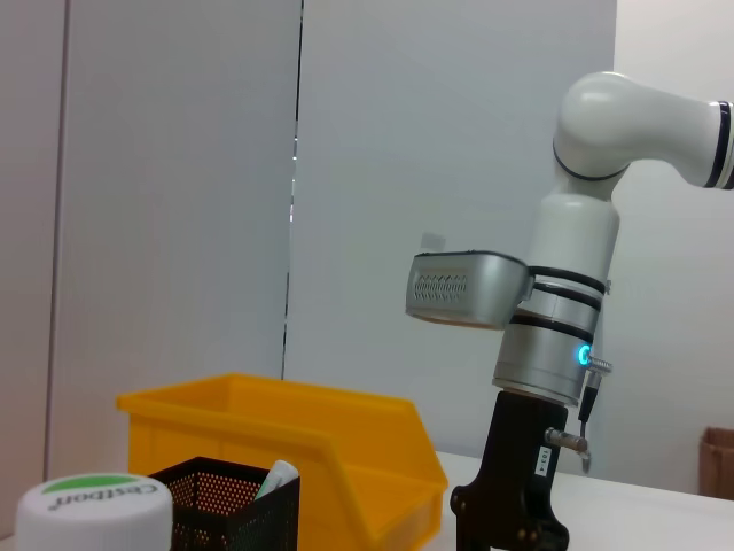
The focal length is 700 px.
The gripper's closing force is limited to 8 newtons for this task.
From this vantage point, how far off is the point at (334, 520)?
44.7 centimetres
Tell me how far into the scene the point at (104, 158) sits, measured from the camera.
63.4 centimetres
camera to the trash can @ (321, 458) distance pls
44.7 centimetres
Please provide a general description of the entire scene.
A white and silver robot arm with a black lower section reaches down towards a white surface in front of pale panels. A yellow bin and a black perforated basket stand to its left, and a white cap with a green marking is visible in the near left corner. Part of a brown container appears at the right edge.
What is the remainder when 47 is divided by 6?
5
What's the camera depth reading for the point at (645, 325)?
201.5 centimetres
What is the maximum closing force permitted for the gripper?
8 newtons
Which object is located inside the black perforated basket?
A white tube-like item
